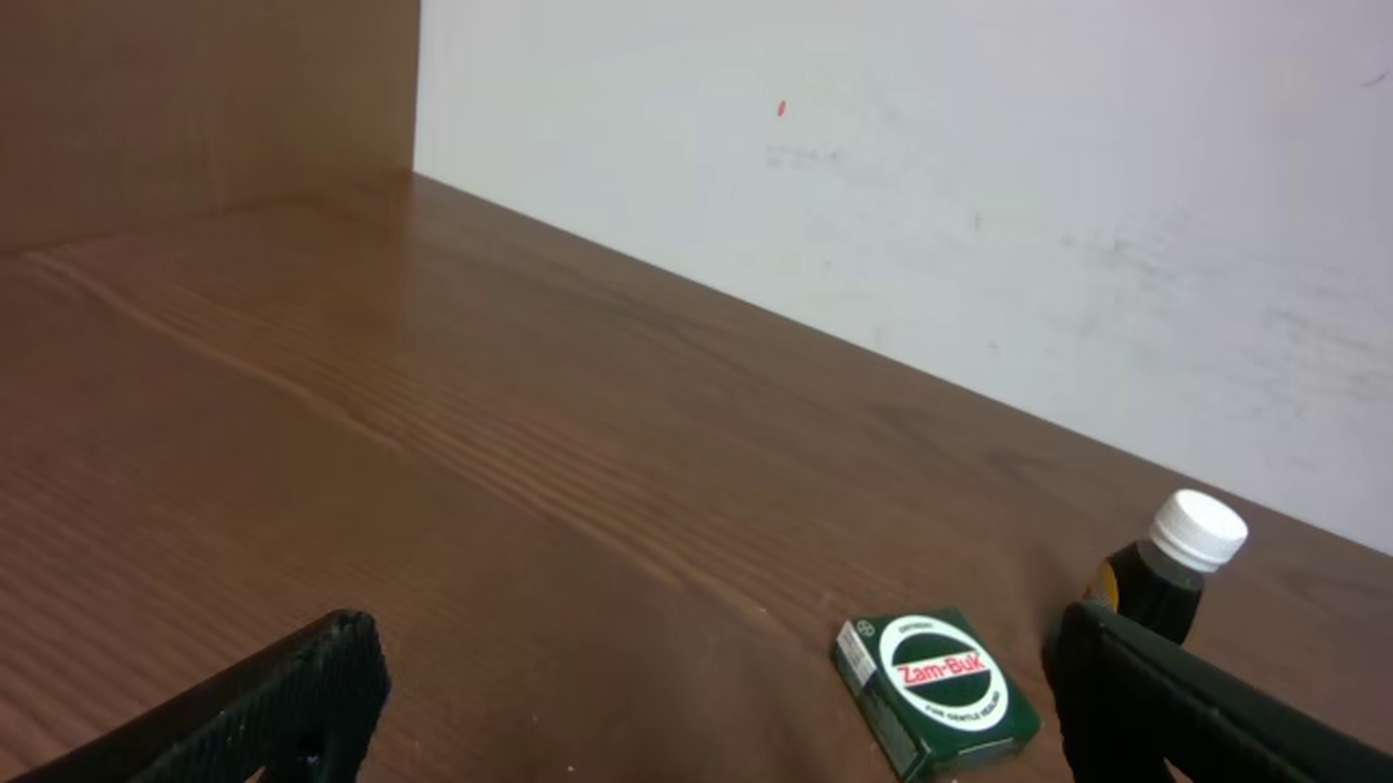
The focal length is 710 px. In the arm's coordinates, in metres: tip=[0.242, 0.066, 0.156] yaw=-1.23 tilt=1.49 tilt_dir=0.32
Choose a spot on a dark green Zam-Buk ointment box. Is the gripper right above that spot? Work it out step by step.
Dark green Zam-Buk ointment box: pixel (945, 707)
Where the gripper would land: below the image
Gap right in the image ≈ 0.139 m
Gap up in the image ≈ 0.112 m
Image right, in the arm's axes = (cos(yaw), sin(yaw)) = (cos(-1.23), sin(-1.23)) = (0.334, -0.942)
Image up, in the arm's axes = (-sin(yaw), cos(yaw)) = (0.942, 0.334)
Move = gap right × image right + gap up × image up = 0.139 × (0.334, -0.942) + 0.112 × (0.942, 0.334) = (0.152, -0.094) m
New position = tip + move = (0.242, 0.066) + (0.152, -0.094) = (0.394, -0.028) m
Distance to move = √(0.152² + (-0.094)²) = 0.179 m
Lined up (within 0.02 m)? 0.179 ≥ 0.02, so no
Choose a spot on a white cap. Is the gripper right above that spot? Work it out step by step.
White cap: pixel (1198, 529)
Where the gripper would land: below the image
Gap right in the image ≈ 0.222 m
Gap up in the image ≈ 0.150 m
Image right, in the arm's axes = (cos(yaw), sin(yaw)) = (cos(-1.23), sin(-1.23)) = (0.334, -0.942)
Image up, in the arm's axes = (-sin(yaw), cos(yaw)) = (0.942, 0.334)
Move = gap right × image right + gap up × image up = 0.222 × (0.334, -0.942) + 0.150 × (0.942, 0.334) = (0.215, -0.159) m
New position = tip + move = (0.242, 0.066) + (0.215, -0.159) = (0.457, -0.093) m
Distance to move = √(0.215² + (-0.159)²) = 0.267 m
Lined up (within 0.02 m)? 0.267 ≥ 0.02, so no
